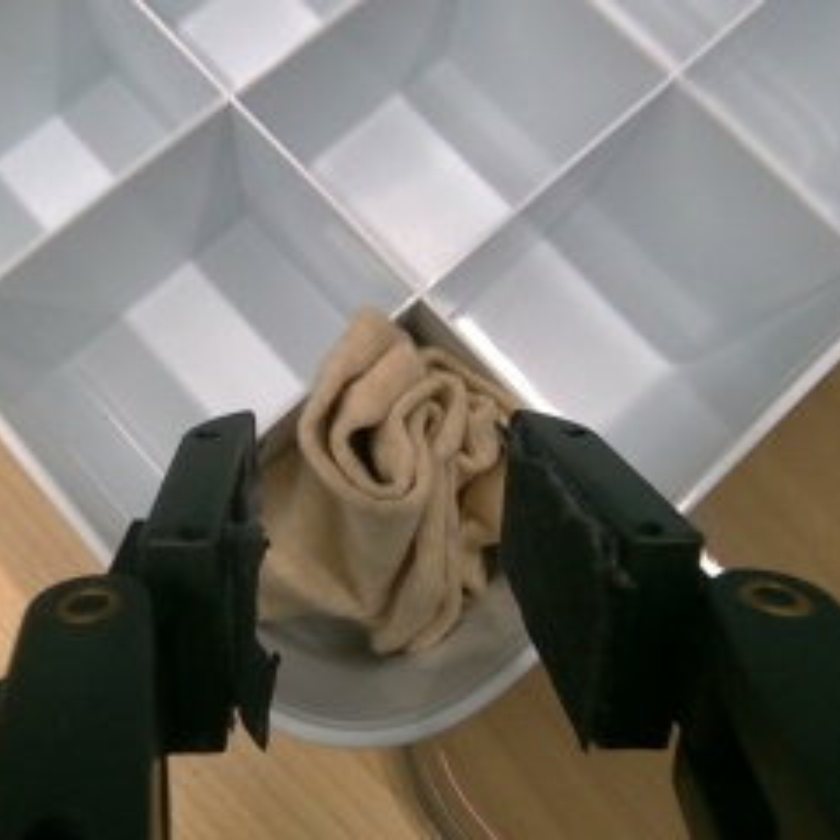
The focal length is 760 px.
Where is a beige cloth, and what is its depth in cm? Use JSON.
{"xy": [383, 495], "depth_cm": 13.6}
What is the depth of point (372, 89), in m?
0.214
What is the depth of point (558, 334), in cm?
21.5
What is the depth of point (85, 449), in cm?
20.5
